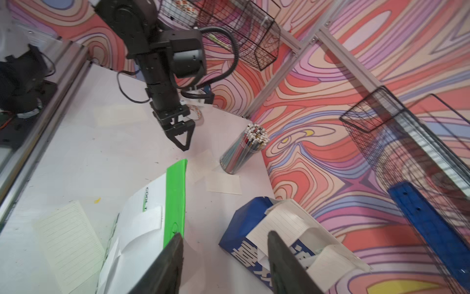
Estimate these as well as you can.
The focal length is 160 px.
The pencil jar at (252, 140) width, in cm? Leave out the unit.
7.3
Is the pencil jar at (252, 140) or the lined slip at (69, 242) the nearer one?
lined slip
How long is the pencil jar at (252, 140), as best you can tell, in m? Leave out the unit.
0.203
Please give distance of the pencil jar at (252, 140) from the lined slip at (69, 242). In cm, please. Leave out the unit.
45.8
